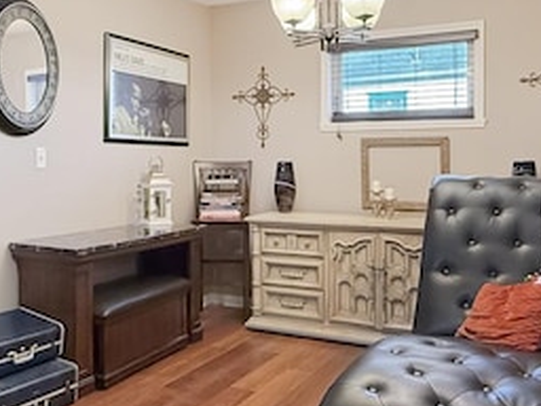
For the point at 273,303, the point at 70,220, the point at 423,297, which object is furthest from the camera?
the point at 273,303

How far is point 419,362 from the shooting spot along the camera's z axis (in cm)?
218

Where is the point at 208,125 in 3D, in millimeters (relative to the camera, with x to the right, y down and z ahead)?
(-520, -640, 5253)

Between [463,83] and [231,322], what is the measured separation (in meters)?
2.30

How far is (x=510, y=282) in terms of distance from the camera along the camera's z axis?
9.03ft

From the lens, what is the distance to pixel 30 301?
3372 mm

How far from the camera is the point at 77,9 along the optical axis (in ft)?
12.3

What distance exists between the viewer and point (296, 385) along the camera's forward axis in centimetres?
346

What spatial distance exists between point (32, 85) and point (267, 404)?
2045 mm

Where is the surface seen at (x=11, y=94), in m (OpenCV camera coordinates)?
(-1.36, -0.57, 3.28)

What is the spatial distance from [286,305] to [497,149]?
1726mm

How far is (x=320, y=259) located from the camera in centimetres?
435

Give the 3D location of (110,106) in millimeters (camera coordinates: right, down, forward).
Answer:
(-1037, -626, 4091)

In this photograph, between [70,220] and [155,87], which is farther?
[155,87]

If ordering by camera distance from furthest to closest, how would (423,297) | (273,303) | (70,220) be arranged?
(273,303) > (70,220) > (423,297)

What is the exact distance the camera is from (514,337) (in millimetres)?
2414

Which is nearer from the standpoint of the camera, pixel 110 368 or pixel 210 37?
pixel 110 368

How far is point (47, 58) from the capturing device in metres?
3.50

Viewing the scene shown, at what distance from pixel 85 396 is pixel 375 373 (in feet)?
5.68

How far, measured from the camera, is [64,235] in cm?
366

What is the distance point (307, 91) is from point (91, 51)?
1718mm

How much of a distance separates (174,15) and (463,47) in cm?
207

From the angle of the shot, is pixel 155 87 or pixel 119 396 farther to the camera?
pixel 155 87
